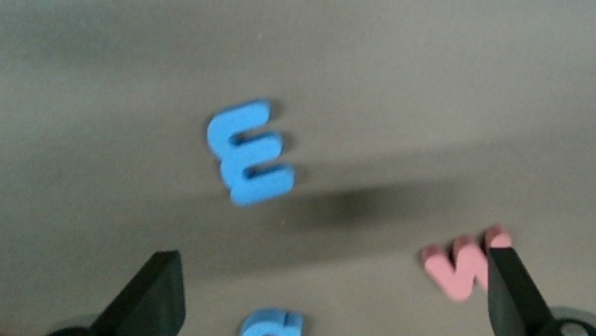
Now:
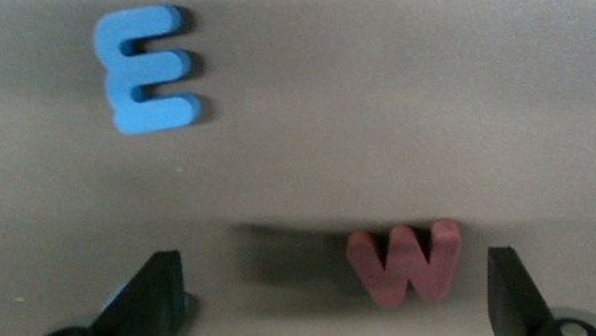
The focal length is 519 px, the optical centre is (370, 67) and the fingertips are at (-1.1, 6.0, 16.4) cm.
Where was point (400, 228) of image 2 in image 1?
[460, 238]
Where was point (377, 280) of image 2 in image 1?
[451, 280]
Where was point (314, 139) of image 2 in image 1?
[387, 181]
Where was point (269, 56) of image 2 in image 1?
[344, 124]
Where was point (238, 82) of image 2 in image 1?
[322, 145]
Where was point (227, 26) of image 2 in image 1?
[306, 104]
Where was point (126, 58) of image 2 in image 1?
[235, 148]
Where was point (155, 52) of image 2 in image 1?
[257, 139]
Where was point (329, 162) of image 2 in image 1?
[401, 197]
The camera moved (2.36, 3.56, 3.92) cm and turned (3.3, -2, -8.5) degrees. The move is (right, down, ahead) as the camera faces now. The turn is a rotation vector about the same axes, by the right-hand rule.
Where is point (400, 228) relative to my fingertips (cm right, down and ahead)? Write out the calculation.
In image 1: (460, 238)
Lens distortion: small
Corrected for the turn = (460, 238) rotated by (-3.3, 2, 8.5) degrees = (452, 286)
Disparity in y = 286 - 228 = 58 px
Pixels from centre = 286 - 67 = 219 px
Depth = (focal length × move down - pixels from centre × move ahead) / disparity = (519 × 3.56 - 219 × 3.92) / 58 = (1847.64 - 858.48) / 58 = 989.16 / 58 = 17.1 cm
Right of the camera = (x - centre x) × depth / focal length = (400 - 370) × 17.1 / 519 = 1.0 cm
Down from the camera = (y - centre y) × depth / focal length = (228 - 67) × 17.1 / 519 = 5.3 cm
Offset = (right, down, depth) - fingertips = (1.0, 5.3, 17.1) - (-1.1, 6.0, 16.4) = (2.1, -0.7, 0.7) cm
Between the fingers? maybe
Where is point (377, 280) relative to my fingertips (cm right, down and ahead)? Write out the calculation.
In image 1: (451, 280)
Lens distortion: small
Corrected for the turn = (451, 280) rotated by (-3.3, 2, 8.5) degrees = (436, 328)
Disparity in x = 436 - 377 = 59 px
Pixels from centre = 436 - 370 = 66 px
Depth = (focal length × move right - pixels from centre × move ahead) / disparity = (519 × 2.36 - 66 × 3.92) / 59 = (1224.84 - 258.72) / 59 = 966.12 / 59 = 16.4 cm
Right of the camera = (x - centre x) × depth / focal length = (377 - 370) × 16.4 / 519 = 0.2 cm
Down from the camera = (y - centre y) × depth / focal length = (280 - 67) × 16.4 / 519 = 6.7 cm
Offset = (right, down, depth) - fingertips = (0.2, 6.7, 16.4) - (-1.1, 6.0, 16.4) = (1.3, 0.7, 0.0) cm
Between the fingers? yes
